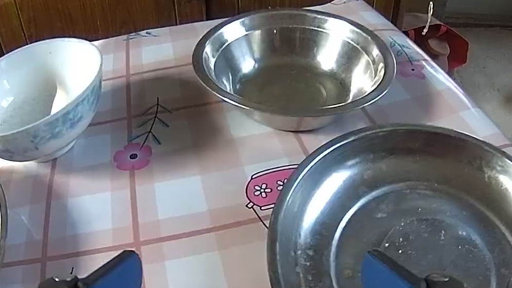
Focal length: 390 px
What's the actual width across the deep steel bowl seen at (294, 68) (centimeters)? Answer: about 16.4 centimeters
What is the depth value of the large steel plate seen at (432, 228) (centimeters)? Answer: about 23.7 centimeters
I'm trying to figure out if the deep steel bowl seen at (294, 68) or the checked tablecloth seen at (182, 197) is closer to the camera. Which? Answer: the checked tablecloth
